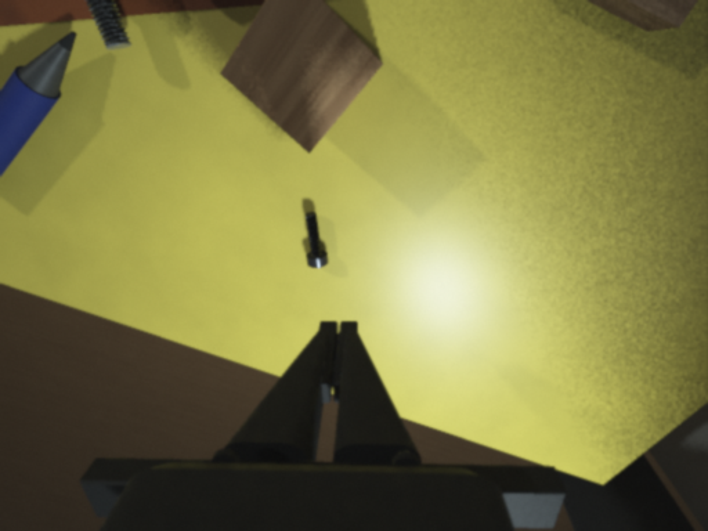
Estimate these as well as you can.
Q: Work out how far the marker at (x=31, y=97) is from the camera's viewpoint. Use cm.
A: approximately 15.6 cm
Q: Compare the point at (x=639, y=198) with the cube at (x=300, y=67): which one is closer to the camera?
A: the cube at (x=300, y=67)
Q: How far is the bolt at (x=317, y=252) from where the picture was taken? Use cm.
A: approximately 19.0 cm
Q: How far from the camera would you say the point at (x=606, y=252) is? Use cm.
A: approximately 18.8 cm
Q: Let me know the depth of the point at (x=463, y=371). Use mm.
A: approximately 231 mm
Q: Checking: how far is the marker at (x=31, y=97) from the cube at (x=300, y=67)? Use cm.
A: approximately 12.3 cm
